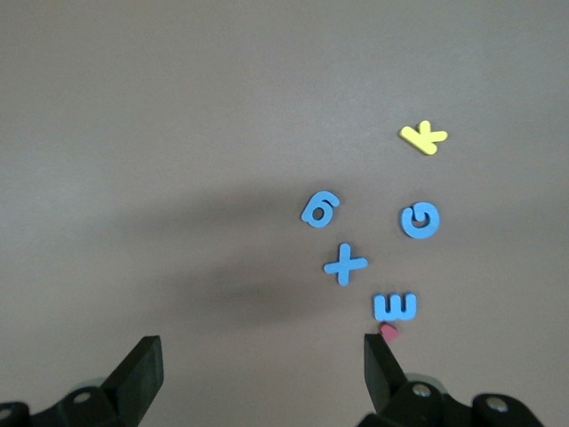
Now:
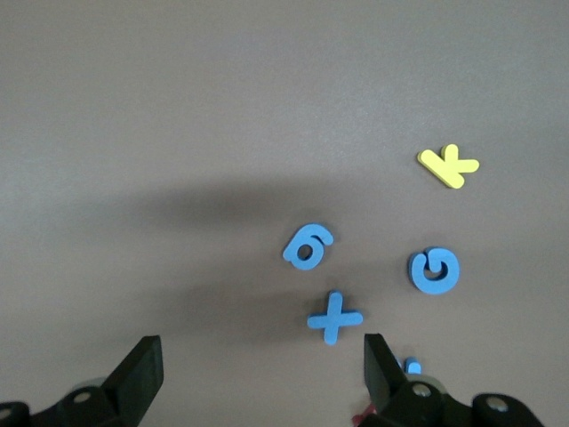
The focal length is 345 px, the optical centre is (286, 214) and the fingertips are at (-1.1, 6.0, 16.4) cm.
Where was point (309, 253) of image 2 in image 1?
[321, 214]
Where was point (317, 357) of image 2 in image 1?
[334, 297]
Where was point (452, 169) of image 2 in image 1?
[427, 140]
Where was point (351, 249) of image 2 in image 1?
[354, 209]
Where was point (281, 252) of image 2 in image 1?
[300, 215]
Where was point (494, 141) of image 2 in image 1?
[458, 116]
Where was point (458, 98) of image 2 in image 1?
[427, 84]
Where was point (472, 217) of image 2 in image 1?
[446, 176]
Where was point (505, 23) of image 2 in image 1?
[458, 24]
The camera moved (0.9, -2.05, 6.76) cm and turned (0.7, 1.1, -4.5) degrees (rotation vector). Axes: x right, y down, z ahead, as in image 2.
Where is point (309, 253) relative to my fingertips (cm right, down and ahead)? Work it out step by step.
In image 1: (321, 214)
Lens distortion: small
With the camera's turn undone = (321, 214) rotated by (-0.7, -1.1, 4.5) degrees = (314, 221)
Disparity in y = 221 − 253 = -32 px
Pixels from centre = 221 − 214 = 7 px
Depth = (focal length × move down − pixels from centre × move ahead) / disparity = (345 × (-2.05) − 7 × 6.76) / (-32) = (-707.25 − 47.32) / (-32) = -754.57 / (-32) = 23.6 cm
Right of the camera = (x − centre x) × depth / focal length = (309 − 286) × 23.6 / 345 = 1.6 cm
Down from the camera = (y − centre y) × depth / focal length = (253 − 214) × 23.6 / 345 = 2.7 cm
Offset = (right, down, depth) − fingertips = (1.6, 2.7, 23.6) − (-1.1, 6.0, 16.4) = (2.7, -3.3, 7.2) cm
Between the fingers? no
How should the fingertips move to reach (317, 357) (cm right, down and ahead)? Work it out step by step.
In image 1: (334, 297)
Lens distortion: small
With the camera's turn undone = (334, 297) rotated by (-0.7, -1.1, 4.5) degrees = (321, 305)
Disparity in y = 305 − 357 = -52 px
Pixels from centre = 305 − 214 = 91 px
Depth = (focal length × move down − pixels from centre × move ahead) / disparity = (345 × (-2.05) − 91 × 6.76) / (-52) = (-707.25 − 615.16) / (-52) = -1322.41 / (-52) = 25.4 cm
Right of the camera = (x − centre x) × depth / focal length = (317 − 286) × 25.4 / 345 = 2.3 cm
Down from the camera = (y − centre y) × depth / focal length = (357 − 214) × 25.4 / 345 = 10.5 cm
Offset = (right, down, depth) − fingertips = (2.3, 10.5, 25.4) − (-1.1, 6.0, 16.4) = (3.4, 4.5, 9.0) cm
Between the fingers? no
